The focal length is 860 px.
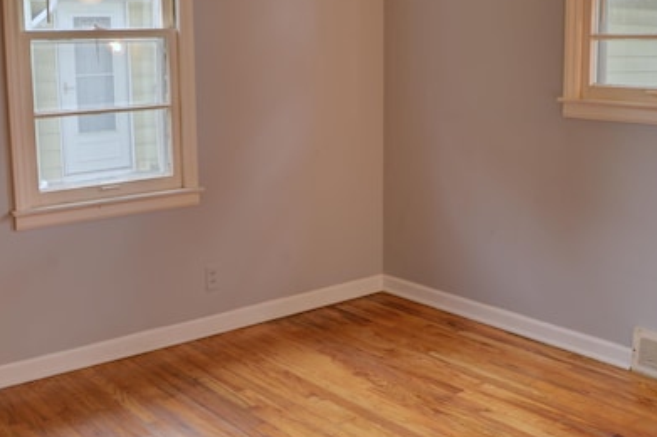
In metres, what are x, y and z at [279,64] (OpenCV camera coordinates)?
(-0.25, -0.79, 4.38)

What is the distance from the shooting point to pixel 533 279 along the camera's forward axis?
167 inches

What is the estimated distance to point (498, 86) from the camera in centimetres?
424

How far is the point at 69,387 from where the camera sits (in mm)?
3711

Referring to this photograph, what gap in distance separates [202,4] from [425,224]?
5.57ft

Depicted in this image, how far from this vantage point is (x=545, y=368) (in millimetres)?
3897

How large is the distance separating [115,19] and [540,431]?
248 centimetres

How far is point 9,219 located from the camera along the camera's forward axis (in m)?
3.61

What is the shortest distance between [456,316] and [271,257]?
1022mm

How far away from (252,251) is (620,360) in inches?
72.2

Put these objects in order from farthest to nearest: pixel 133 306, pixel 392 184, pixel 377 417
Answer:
pixel 392 184, pixel 133 306, pixel 377 417

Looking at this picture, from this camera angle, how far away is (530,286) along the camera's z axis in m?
4.26

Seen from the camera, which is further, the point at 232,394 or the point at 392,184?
the point at 392,184

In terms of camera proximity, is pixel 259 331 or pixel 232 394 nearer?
pixel 232 394

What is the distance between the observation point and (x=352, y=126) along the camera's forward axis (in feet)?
15.6

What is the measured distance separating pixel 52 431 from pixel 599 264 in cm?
244

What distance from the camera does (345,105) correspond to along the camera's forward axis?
4709 millimetres

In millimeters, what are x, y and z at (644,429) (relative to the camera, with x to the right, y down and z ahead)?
(1189, 792, 3312)

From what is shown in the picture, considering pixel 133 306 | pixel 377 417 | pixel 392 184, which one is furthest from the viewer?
pixel 392 184

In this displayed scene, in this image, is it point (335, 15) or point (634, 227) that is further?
point (335, 15)

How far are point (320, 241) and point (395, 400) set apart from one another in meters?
1.34

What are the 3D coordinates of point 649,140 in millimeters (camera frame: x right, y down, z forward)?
(1365, -334, 3674)

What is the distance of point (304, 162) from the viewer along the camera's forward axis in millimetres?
4579
